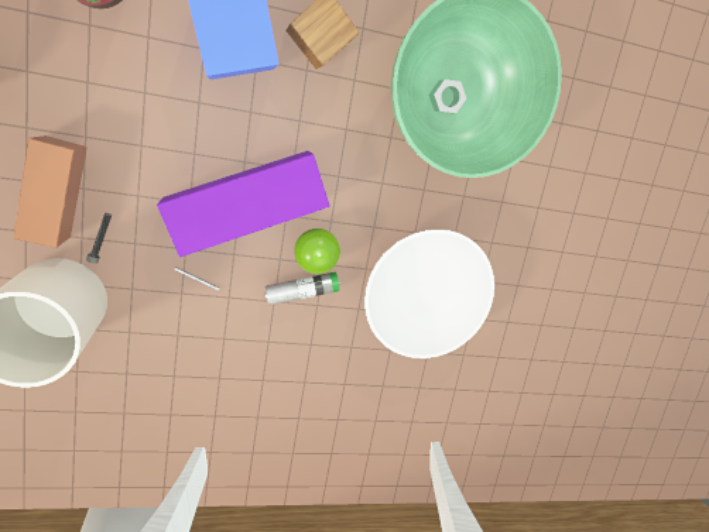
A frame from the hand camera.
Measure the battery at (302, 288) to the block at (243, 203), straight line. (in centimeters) Approx. 9.5 centimeters
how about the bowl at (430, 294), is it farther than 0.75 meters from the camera No
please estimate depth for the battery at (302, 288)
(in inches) Approx. 17.7 inches
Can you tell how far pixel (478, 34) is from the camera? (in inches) Approx. 16.8 inches
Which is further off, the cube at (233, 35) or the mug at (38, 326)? The mug
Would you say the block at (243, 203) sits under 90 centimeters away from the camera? Yes
